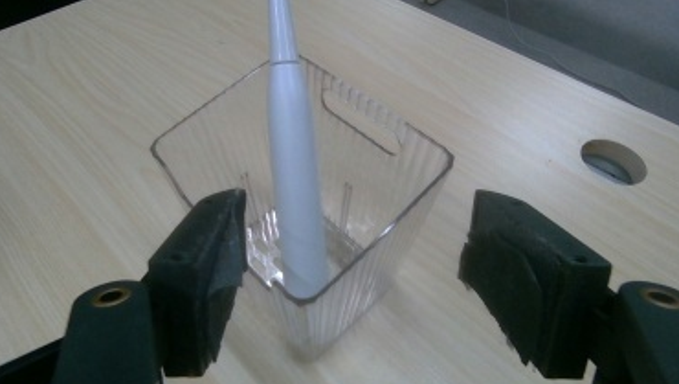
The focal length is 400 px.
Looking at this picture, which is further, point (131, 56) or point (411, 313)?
point (131, 56)

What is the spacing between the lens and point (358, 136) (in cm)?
20.8

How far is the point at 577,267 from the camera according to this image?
0.068 m

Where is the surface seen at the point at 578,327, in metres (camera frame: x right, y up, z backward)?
(0.042, -0.024, -0.072)

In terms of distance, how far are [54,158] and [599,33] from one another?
1847 mm

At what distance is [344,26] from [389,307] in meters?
0.315

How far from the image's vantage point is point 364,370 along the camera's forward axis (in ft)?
0.743

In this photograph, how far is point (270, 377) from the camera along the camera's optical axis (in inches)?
8.68

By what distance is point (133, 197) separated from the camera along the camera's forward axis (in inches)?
11.24

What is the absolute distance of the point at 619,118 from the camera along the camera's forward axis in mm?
367

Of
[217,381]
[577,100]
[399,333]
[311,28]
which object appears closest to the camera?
[217,381]

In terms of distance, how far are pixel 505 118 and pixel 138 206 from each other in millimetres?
312

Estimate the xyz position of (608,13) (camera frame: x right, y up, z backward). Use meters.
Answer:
(1.087, 0.722, -1.655)

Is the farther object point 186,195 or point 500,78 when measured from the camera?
point 500,78

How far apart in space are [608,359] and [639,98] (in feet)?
5.355

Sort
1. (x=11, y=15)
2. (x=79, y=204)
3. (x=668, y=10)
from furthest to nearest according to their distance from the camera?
(x=668, y=10) > (x=11, y=15) > (x=79, y=204)

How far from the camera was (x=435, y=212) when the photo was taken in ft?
0.966

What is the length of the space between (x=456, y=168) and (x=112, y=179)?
267 mm

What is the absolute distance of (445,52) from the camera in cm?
41.5

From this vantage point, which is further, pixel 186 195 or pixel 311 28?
pixel 311 28

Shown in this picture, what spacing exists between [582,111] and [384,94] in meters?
0.180

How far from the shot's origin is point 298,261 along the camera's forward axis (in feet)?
0.643

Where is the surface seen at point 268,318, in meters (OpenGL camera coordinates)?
(-0.040, -0.072, -0.225)
